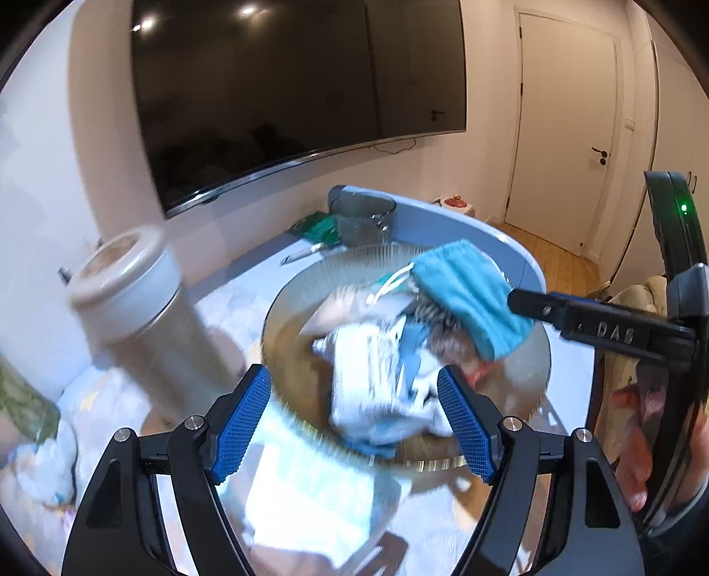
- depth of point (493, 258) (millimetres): 384
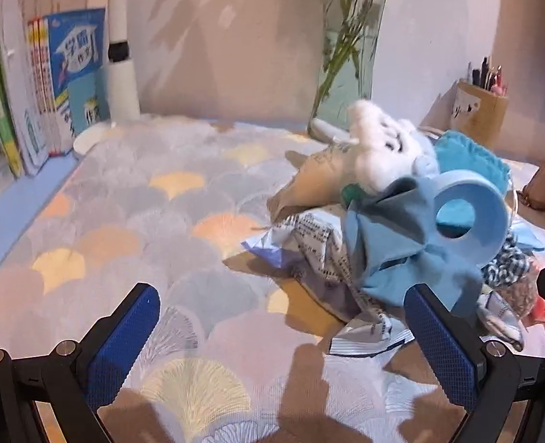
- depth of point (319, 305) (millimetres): 179
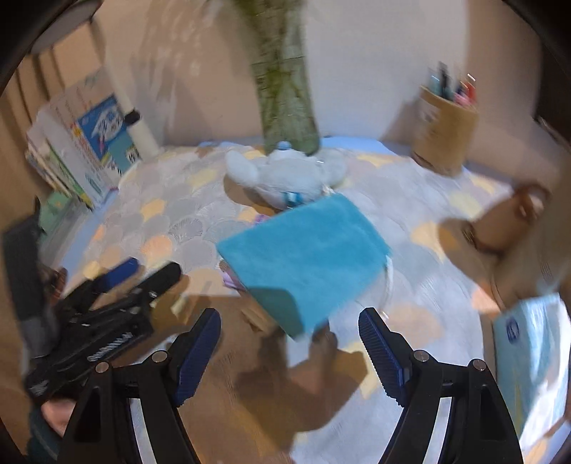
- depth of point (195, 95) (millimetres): 318
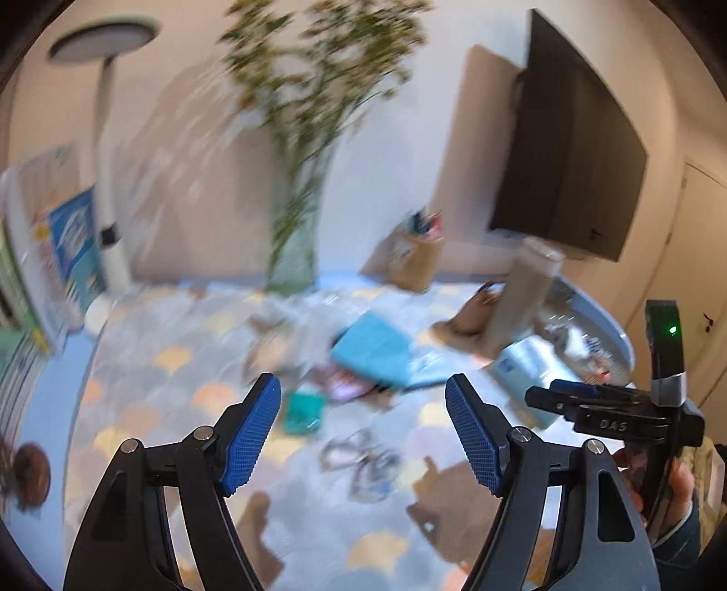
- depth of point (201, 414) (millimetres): 251
